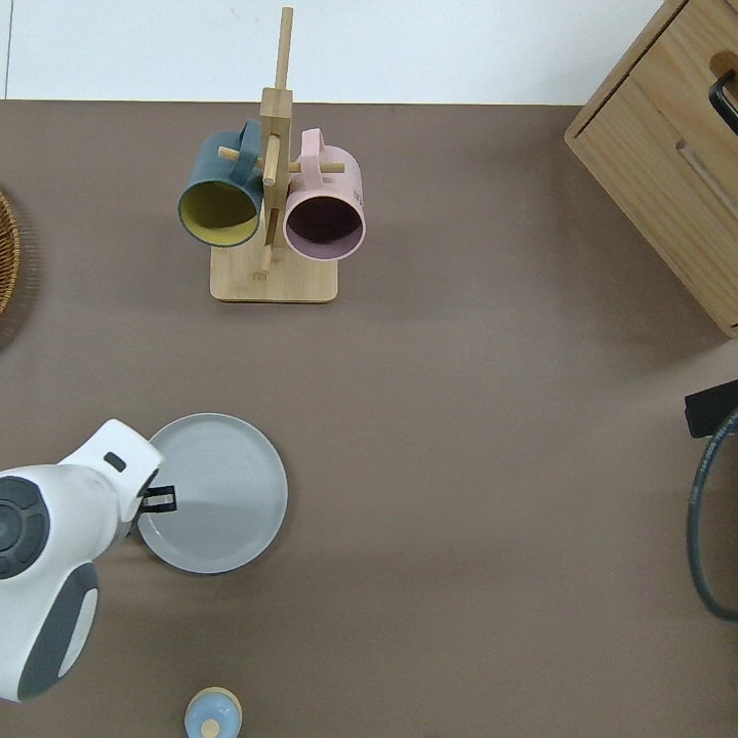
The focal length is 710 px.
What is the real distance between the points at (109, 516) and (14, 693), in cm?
14.8
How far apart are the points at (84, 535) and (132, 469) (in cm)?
10.4
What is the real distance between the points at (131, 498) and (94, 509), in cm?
7.3
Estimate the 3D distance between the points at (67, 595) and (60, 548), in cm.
4.4
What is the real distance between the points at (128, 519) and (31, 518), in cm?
15.4
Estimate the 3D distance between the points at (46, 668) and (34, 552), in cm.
9.8
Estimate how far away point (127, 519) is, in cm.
63.9
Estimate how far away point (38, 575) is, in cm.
49.9
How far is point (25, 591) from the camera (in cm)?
49.8
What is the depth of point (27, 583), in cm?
49.4
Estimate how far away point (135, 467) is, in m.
0.64
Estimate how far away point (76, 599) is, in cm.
53.3
